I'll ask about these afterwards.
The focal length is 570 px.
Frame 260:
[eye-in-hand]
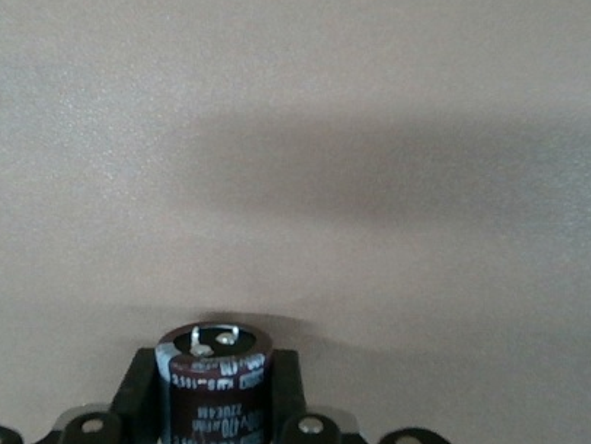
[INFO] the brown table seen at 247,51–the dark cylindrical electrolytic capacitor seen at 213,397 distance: 95 millimetres
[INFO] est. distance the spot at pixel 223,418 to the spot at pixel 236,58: 98 millimetres
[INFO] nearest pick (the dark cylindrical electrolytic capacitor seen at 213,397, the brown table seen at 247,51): The dark cylindrical electrolytic capacitor
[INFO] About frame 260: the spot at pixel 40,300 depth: 172 millimetres
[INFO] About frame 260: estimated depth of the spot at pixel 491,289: 169 millimetres
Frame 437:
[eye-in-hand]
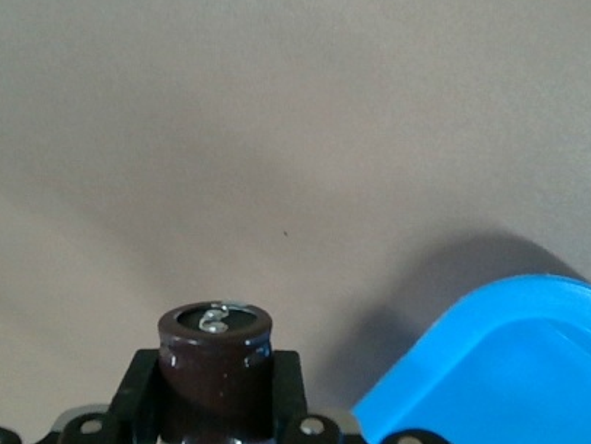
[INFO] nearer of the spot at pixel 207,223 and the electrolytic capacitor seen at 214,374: The electrolytic capacitor seen at 214,374
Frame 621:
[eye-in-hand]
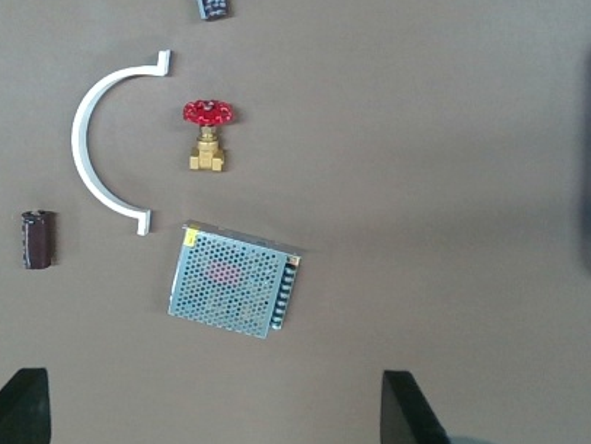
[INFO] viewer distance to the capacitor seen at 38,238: 601 millimetres
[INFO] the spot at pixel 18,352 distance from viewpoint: 654 millimetres
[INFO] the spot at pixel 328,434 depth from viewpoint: 680 millimetres
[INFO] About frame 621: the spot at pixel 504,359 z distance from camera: 664 millimetres
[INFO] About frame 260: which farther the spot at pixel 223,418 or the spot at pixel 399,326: The spot at pixel 399,326
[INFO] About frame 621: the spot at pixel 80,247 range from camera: 628 millimetres
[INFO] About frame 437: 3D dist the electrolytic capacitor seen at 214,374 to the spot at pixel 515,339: 137 millimetres
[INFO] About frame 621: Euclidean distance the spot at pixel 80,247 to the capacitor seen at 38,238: 48 millimetres
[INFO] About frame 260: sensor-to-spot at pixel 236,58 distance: 162 millimetres
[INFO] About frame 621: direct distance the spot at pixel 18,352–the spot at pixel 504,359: 563 millimetres
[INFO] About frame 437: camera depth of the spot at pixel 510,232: 217 millimetres
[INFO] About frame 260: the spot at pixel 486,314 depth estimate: 170 millimetres
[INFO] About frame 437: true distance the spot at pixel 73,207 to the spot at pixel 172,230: 50 millimetres
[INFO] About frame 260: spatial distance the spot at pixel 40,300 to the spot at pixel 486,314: 135 millimetres
